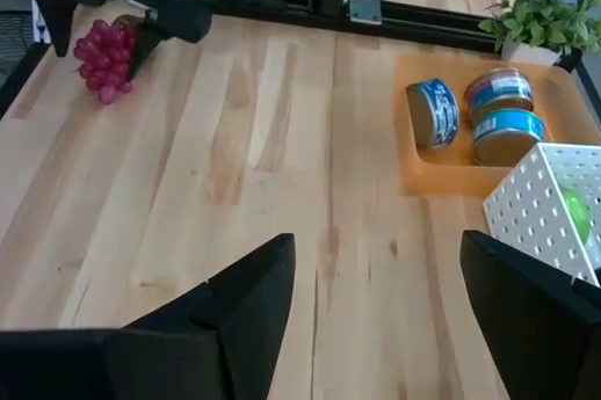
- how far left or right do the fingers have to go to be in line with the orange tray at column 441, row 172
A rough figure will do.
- right: 9 cm
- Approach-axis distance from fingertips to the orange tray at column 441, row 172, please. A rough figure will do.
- 30 cm
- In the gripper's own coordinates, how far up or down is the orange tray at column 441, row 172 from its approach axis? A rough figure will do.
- down: 7 cm
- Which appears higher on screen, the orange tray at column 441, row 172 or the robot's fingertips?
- the orange tray at column 441, row 172
